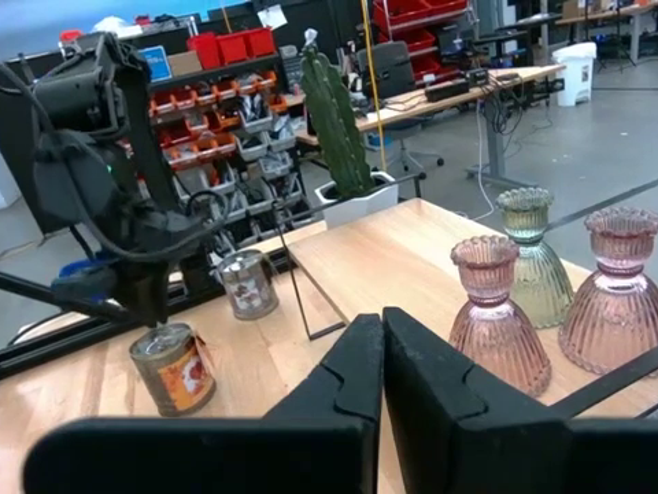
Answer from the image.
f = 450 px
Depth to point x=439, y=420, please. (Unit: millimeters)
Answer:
63
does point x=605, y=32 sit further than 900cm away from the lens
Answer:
No
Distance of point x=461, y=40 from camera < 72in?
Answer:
No
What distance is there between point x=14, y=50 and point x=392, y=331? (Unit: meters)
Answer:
5.333
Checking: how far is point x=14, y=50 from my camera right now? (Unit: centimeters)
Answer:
415.9
